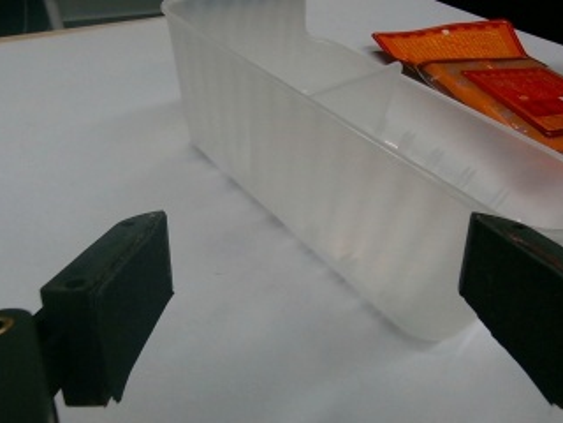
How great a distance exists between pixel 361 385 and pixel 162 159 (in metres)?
0.19

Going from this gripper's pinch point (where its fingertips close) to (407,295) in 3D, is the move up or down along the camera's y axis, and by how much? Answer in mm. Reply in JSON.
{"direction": "down", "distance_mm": 30}

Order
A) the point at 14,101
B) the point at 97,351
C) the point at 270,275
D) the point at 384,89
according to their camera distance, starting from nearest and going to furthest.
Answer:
the point at 97,351 → the point at 270,275 → the point at 384,89 → the point at 14,101

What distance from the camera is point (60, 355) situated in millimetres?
63

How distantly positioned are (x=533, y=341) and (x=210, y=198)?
19.6 cm

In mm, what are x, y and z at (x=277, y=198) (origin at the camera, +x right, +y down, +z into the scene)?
(-3, -8, 218)

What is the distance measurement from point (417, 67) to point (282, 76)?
0.16 metres

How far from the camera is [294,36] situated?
0.985 feet

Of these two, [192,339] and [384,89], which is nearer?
[192,339]

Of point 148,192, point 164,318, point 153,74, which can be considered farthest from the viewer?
point 153,74

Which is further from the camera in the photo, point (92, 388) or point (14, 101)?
point (14, 101)

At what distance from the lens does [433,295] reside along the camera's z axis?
0.16m

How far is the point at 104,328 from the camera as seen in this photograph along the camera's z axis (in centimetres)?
6.5

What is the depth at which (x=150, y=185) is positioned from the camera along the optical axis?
0.25 m

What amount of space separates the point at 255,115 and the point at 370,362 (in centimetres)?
13.1

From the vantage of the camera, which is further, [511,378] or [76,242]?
[76,242]

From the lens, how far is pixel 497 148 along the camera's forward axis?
24.3 centimetres

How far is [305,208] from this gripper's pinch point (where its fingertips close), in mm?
87

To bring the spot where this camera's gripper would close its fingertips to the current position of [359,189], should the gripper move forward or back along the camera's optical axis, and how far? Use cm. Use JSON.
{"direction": "forward", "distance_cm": 4.6}

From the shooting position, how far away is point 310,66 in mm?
317

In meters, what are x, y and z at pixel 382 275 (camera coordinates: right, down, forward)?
(0.047, 0.030, 0.177)

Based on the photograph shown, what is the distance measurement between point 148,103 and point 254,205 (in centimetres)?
14.6

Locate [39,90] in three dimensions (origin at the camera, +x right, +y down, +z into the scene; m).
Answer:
(-0.200, -0.100, 0.313)

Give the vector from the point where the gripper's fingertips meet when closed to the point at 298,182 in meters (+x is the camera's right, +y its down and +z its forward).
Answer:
(-0.001, -0.022, 0.080)

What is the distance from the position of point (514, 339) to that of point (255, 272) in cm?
14.1

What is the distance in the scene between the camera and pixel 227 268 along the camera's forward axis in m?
0.21

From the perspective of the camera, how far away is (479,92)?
34.5cm
